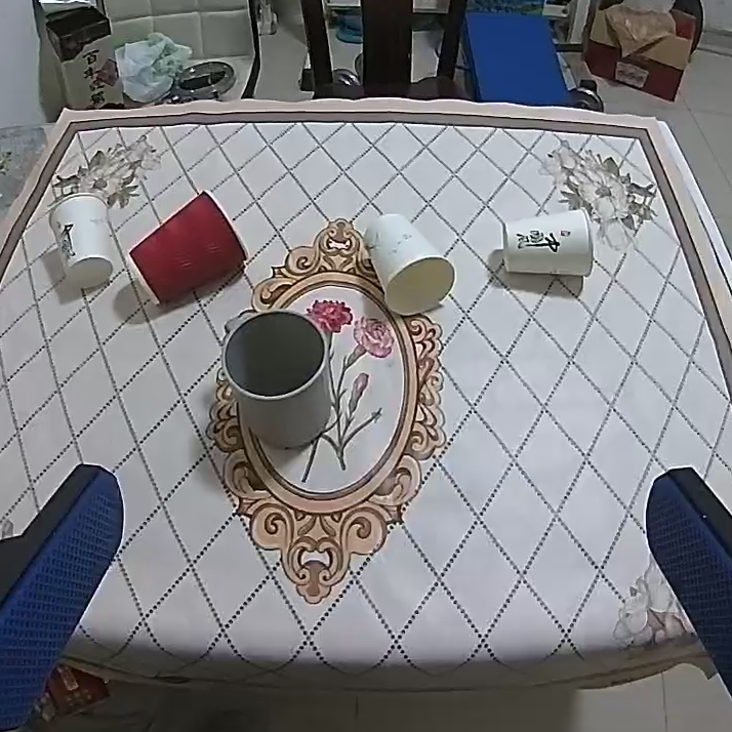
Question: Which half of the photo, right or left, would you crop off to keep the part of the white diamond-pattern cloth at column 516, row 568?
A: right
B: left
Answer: B

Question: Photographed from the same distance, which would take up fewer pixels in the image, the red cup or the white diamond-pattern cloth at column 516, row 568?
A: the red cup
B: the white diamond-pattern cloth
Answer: A

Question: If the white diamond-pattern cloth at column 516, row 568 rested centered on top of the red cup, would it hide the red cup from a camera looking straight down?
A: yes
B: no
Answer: A

